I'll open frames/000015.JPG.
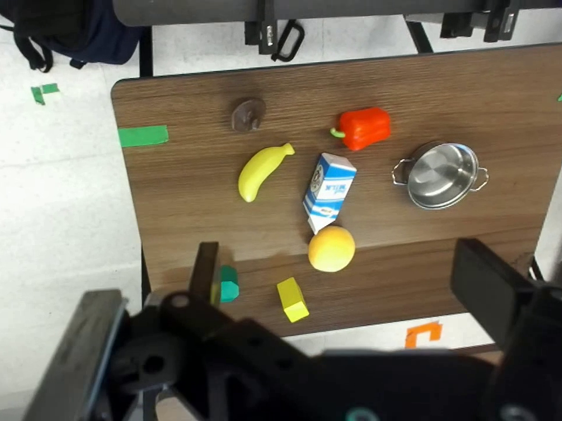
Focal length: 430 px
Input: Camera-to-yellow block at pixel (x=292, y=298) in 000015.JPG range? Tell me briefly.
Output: Approximately 67 centimetres.
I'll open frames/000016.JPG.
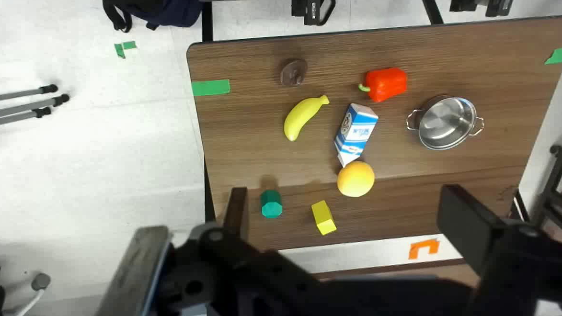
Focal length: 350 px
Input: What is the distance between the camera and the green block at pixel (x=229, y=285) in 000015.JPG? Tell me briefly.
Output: Looks like 64 centimetres.
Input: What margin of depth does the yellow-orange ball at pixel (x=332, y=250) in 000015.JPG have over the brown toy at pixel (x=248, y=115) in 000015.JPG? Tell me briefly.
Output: 10 centimetres farther.
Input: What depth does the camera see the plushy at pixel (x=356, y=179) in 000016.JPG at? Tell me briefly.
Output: Depth: 66 centimetres.
